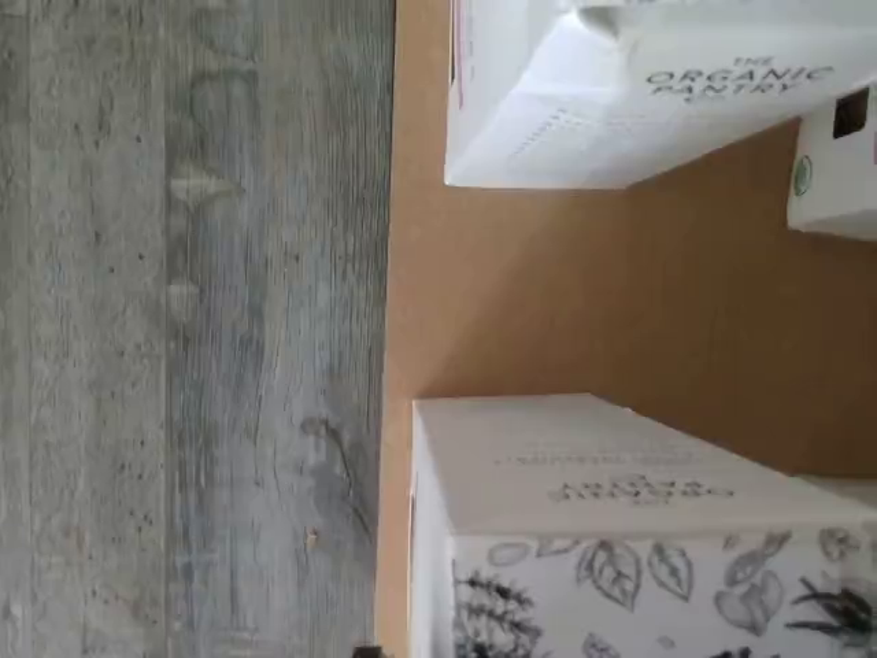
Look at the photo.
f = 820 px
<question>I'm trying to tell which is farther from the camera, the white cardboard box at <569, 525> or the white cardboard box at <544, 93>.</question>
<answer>the white cardboard box at <544, 93></answer>
